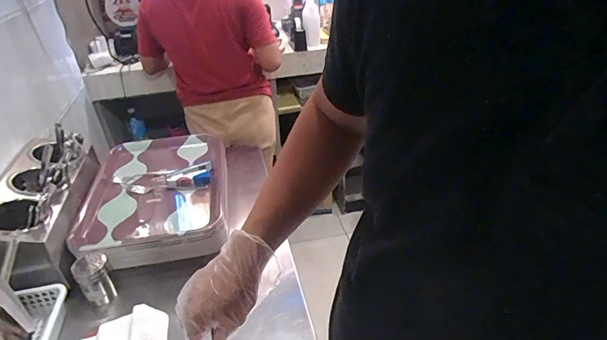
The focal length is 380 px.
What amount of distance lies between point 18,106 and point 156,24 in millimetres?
517

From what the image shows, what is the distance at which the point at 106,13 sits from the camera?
1835 mm

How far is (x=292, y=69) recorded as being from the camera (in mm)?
1669

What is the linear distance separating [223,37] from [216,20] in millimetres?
59

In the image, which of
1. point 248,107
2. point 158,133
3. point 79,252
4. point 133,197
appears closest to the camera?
point 79,252

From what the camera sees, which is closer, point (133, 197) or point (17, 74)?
point (133, 197)

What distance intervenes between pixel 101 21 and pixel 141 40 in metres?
0.602

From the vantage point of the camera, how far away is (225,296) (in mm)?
469

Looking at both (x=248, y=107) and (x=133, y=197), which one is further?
(x=248, y=107)

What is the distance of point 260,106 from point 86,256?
34.44 inches

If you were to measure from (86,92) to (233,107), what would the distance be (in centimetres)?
56.0

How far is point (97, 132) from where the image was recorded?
1.489 meters

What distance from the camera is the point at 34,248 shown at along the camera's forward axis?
656 millimetres

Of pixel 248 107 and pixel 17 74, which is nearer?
pixel 17 74

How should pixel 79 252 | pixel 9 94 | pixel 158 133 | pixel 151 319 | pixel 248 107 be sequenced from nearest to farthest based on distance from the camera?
pixel 151 319 < pixel 79 252 < pixel 9 94 < pixel 248 107 < pixel 158 133

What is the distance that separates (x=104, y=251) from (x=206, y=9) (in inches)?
33.71

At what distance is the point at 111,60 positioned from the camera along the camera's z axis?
1.567m

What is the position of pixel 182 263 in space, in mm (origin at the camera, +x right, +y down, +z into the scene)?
(-268, 206, 814)

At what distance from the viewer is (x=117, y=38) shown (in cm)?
158.8

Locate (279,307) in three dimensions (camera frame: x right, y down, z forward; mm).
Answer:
(-46, 256, 695)

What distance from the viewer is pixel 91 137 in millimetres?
1461

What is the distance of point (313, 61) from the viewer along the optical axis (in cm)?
170.4

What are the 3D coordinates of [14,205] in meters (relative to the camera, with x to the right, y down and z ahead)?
(-0.584, 0.072, 0.737)
